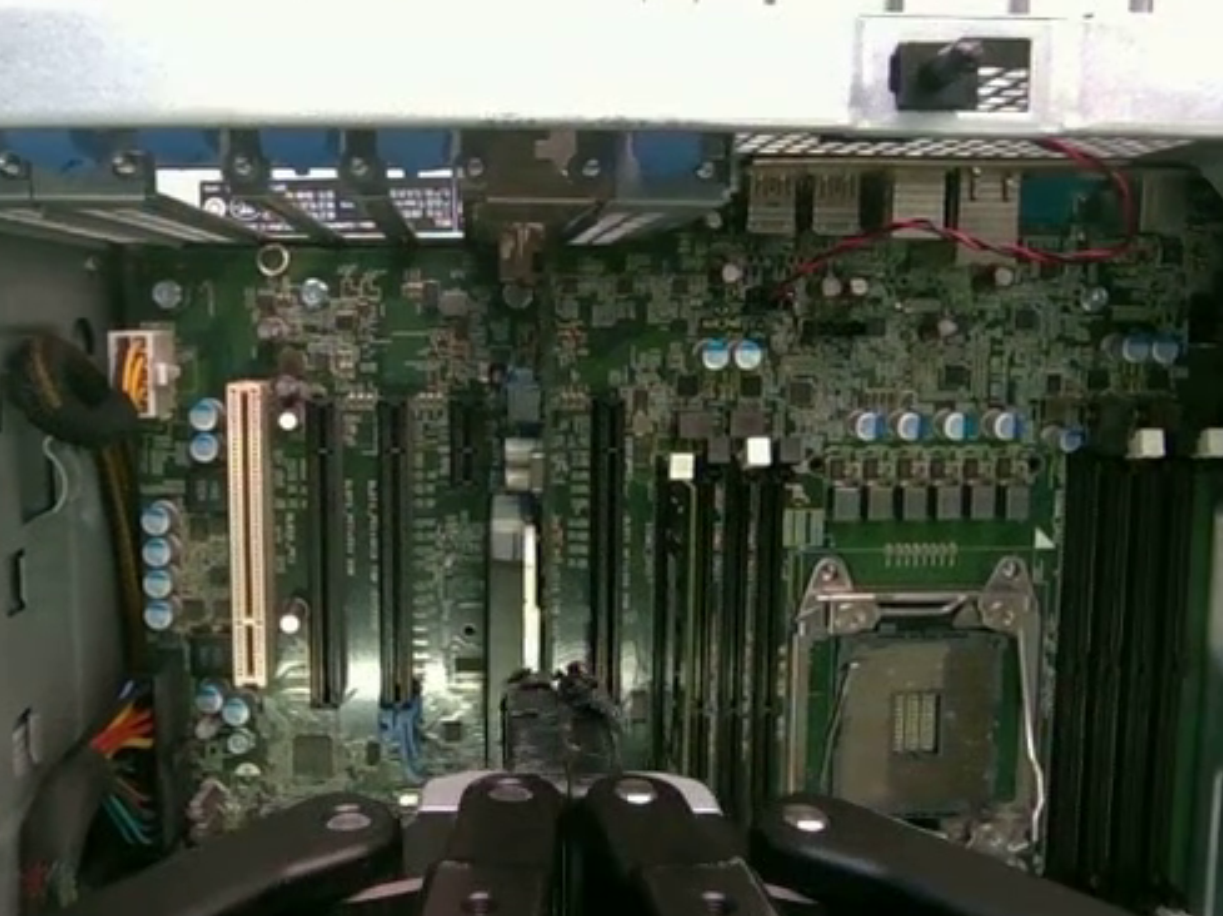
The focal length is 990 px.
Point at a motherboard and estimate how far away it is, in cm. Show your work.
Pixel: (721, 479)
Opposite edges: (141, 488), (1064, 516)
Apparent span = √((1064 - 141)² + (516 - 488)²) = 923 px
Real span ≈ 27.4 cm
Distance from the camera = focal length × real span / apparent span = 990 × 27.4 / 923 = 29.4 cm
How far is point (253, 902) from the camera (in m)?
0.087
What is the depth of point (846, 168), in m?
0.258
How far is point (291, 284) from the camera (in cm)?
28.0
